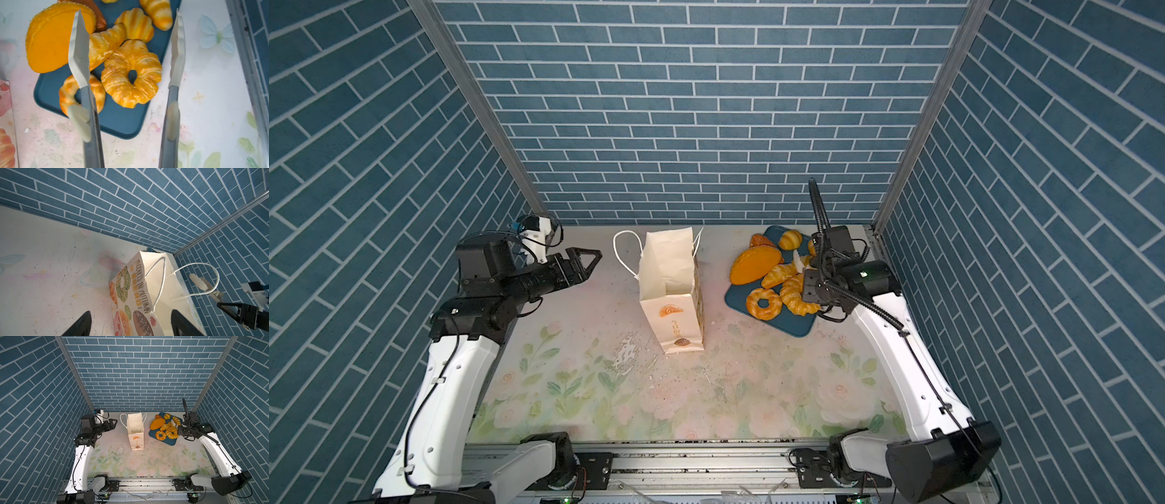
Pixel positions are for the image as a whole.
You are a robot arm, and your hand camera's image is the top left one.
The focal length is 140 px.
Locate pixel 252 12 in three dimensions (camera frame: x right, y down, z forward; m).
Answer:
(0.317, -0.178, 0.428)

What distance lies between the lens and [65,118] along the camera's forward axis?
0.34 metres

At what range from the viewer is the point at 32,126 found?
331mm

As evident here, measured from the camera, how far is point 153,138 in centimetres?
32.7

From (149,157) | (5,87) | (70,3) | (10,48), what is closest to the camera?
(70,3)

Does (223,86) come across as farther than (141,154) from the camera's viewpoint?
Yes

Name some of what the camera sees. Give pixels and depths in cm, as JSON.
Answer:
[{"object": "loaf", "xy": [53, 39], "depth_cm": 29.8}, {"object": "tray", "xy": [120, 122], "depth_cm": 33.1}, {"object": "croissants", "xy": [106, 43], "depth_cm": 30.4}]

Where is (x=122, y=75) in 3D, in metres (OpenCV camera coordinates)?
(-0.026, -0.015, 0.316)

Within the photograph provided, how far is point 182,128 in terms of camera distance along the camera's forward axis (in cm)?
33.3

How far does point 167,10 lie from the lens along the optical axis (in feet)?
1.18

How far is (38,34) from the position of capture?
0.28m

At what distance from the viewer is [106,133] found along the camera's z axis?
0.31m

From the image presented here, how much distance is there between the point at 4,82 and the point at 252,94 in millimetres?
612

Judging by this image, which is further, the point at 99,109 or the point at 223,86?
the point at 223,86

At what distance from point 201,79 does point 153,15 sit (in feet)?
0.60

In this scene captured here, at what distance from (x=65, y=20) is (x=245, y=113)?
0.44 m

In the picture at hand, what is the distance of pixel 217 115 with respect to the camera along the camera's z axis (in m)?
0.34

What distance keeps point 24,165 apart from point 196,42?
19.74 inches
